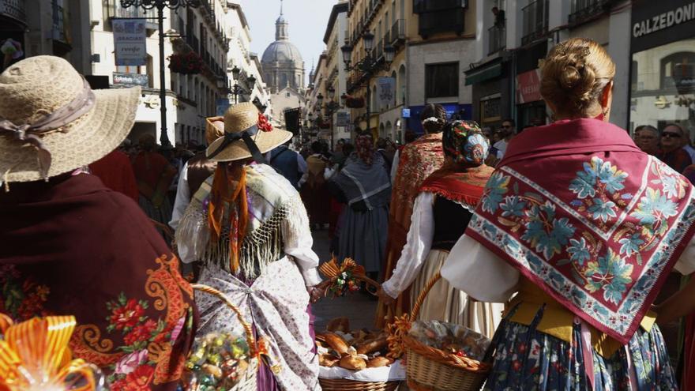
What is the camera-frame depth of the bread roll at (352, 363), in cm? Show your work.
Edges: (338, 362), (366, 363)
True size parallel to the image plane ≈ 15.7 cm
Apparent size = sqrt((366 - 338)^2 + (363 - 362)^2) = 28 px
Focal length ≈ 630 px
Distance from the camera = focal length * true size / apparent size = 630 * 15.7 / 28 = 353.2 cm
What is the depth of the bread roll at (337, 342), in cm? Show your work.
Edges: (325, 332), (347, 353)
True size parallel to the image plane ≈ 18.1 cm
Apparent size = sqrt((347 - 325)^2 + (353 - 332)^2) = 30 px
Distance from the camera = focal length * true size / apparent size = 630 * 18.1 / 30 = 380.1 cm
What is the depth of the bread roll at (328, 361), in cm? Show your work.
Edges: (318, 360), (339, 360)
True size parallel to the image plane ≈ 11.7 cm
Apparent size = 339 - 318 = 21 px
Distance from the camera = focal length * true size / apparent size = 630 * 11.7 / 21 = 351.0 cm
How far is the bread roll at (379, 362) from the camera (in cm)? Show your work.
Edges: (367, 362), (392, 360)
True size parallel to the image plane ≈ 14.1 cm
Apparent size = sqrt((392 - 367)^2 + (362 - 360)^2) = 25 px
Distance from the camera = focal length * true size / apparent size = 630 * 14.1 / 25 = 355.3 cm
